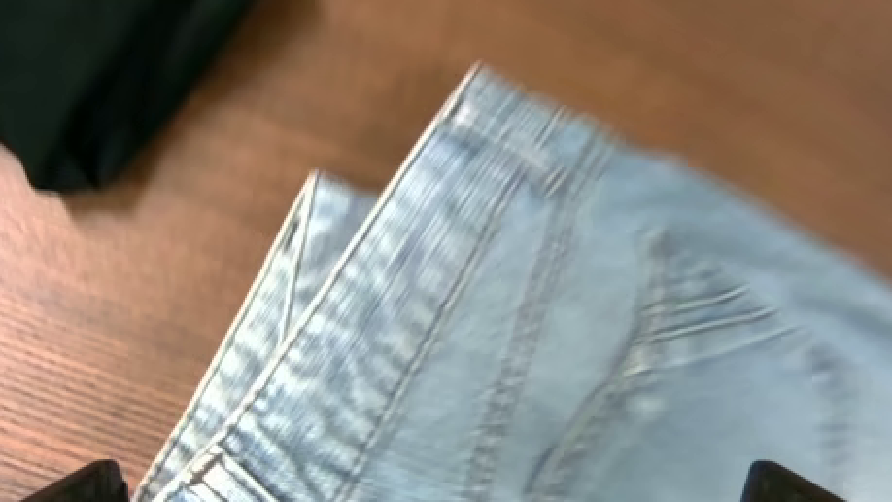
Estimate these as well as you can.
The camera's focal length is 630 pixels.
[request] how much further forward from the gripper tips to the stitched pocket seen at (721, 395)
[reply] 14.9 centimeters
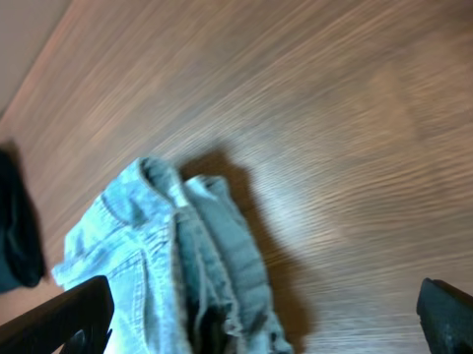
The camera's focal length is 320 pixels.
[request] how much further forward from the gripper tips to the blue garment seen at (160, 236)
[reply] 14.5 centimeters
